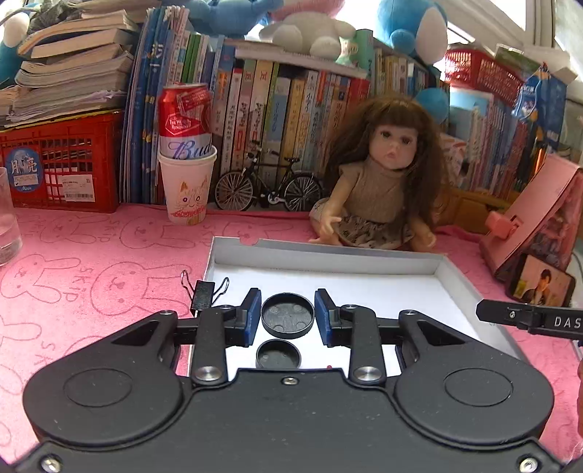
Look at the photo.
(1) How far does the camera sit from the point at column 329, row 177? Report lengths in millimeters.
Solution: Close to 403 mm.
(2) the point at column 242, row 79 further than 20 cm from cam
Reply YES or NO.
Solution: YES
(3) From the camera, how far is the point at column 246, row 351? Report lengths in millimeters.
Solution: It's 198 mm away.
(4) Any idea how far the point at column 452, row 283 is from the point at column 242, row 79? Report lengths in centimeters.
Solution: ~41.3 cm
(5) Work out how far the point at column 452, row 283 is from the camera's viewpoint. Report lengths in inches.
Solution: I'd say 12.1 in.
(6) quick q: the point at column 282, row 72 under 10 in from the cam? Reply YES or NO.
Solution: NO
